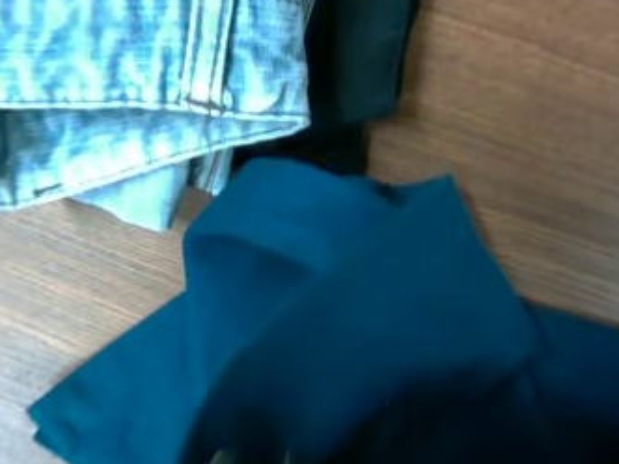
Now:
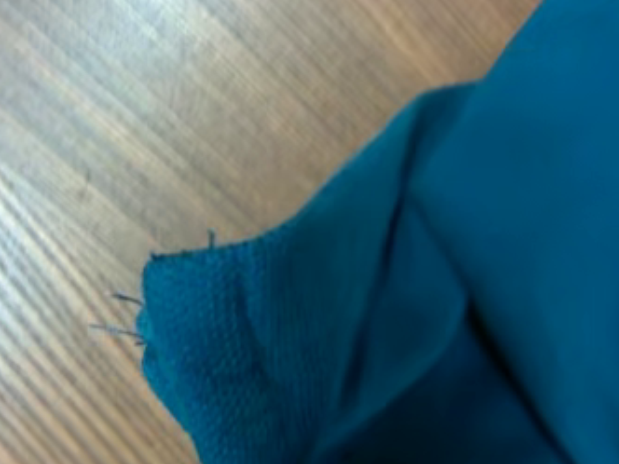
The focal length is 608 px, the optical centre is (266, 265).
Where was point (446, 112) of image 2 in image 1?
[113, 376]
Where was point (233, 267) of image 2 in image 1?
moved
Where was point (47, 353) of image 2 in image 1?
out of view
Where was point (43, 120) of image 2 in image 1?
out of view
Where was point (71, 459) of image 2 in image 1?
out of view
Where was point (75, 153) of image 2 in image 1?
out of view
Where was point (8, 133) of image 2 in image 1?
out of view
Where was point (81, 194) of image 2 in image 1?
out of view
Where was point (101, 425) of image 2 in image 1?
out of view
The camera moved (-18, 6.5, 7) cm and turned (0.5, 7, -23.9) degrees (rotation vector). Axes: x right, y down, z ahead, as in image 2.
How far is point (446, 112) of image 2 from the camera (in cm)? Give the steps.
Same point in image 1: (113, 376)
Lens distortion: small
Without the rotation = (113, 376) rotated by (-0.5, -7, 23.9) degrees = (-2, 296)
Parallax in x = -2 − 446 = -448 px
Pixels from centre = -2 − 266 = -268 px
Depth = (focal length × move right − pixels from centre × move ahead) ÷ parallax = (608 × (-18) − (-268) × 7) ÷ (-448) = (-10944 − (-1876)) ÷ (-448) = -9068 ÷ (-448) = 20.2 cm
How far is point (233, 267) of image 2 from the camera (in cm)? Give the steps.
Same point in image 1: it moved, so can't triangulate
Depth by eye ≈ 8.8 cm
